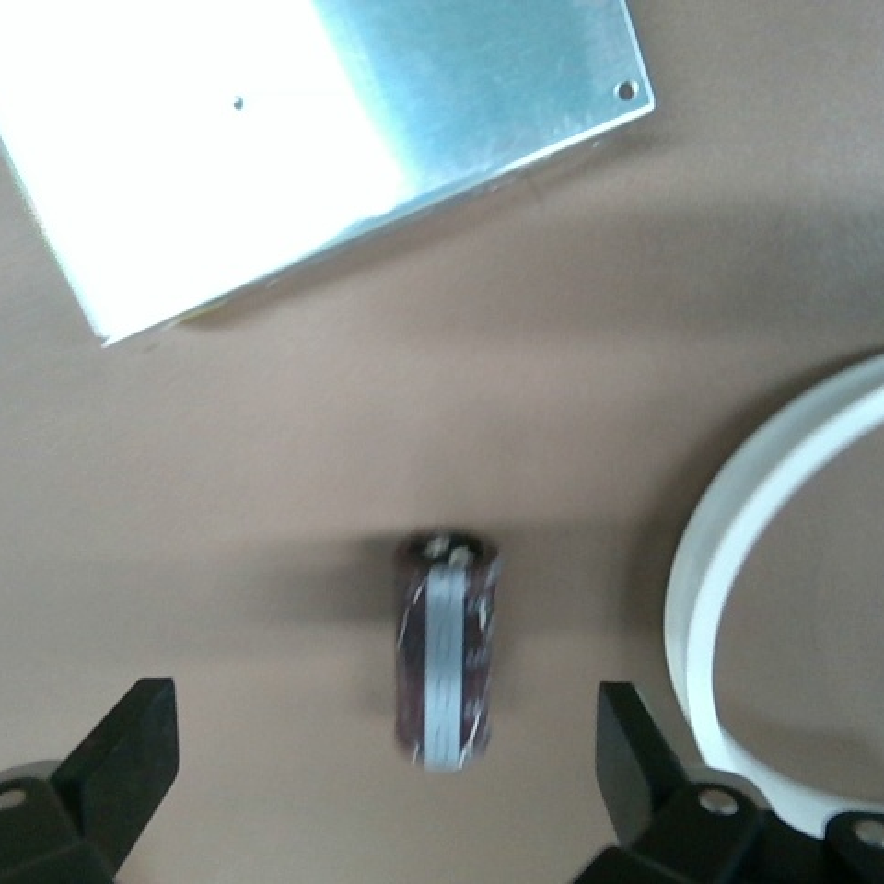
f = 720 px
| grip width for the electrolytic capacitor at (444, 647) | 2.6 cm |
| greater camera distance (the electrolytic capacitor at (444, 647), the silver plate at (295, 131)) | the electrolytic capacitor |
| the electrolytic capacitor at (444, 647) max extent | 6.7 cm |
